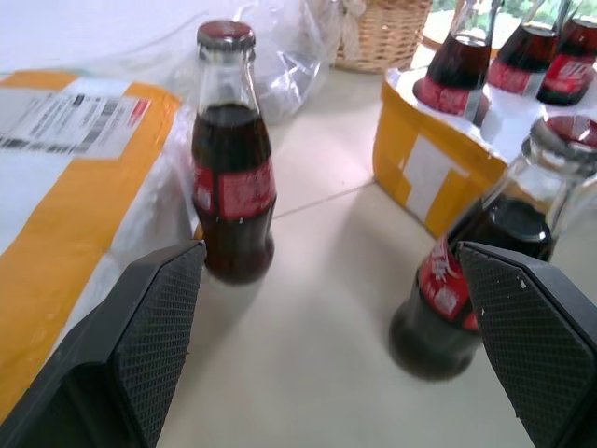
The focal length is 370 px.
Question: Pick the nearer of pixel (358, 337) and pixel (174, 255).
(a) pixel (358, 337) (b) pixel (174, 255)
Answer: b

Question: From the camera's point of view, which is nearer: pixel (128, 136) or pixel (399, 194)?
(a) pixel (128, 136) (b) pixel (399, 194)
Answer: a

Question: Please report how much more distance separates the camera from pixel (417, 193) than from pixel (205, 141).
(a) 563 mm (b) 118 mm (c) 258 mm
Answer: b

Question: what's the real distance pixel (399, 194) to pixel (174, 255)
(a) 409 mm (b) 813 mm (c) 577 mm (d) 291 mm
Answer: d

Question: Can you estimate how far pixel (417, 193) is from pixel (169, 400)?
(a) 287 mm (b) 449 mm (c) 183 mm (d) 703 mm
Answer: a

Question: So how far is pixel (358, 337) from pixel (128, 136)?
(a) 209 mm (b) 300 mm (c) 431 mm (d) 620 mm
Answer: a

Question: From this vantage point, how far off is pixel (169, 400)?
(a) 282 mm (b) 541 mm (c) 147 mm (d) 76 mm
Answer: d

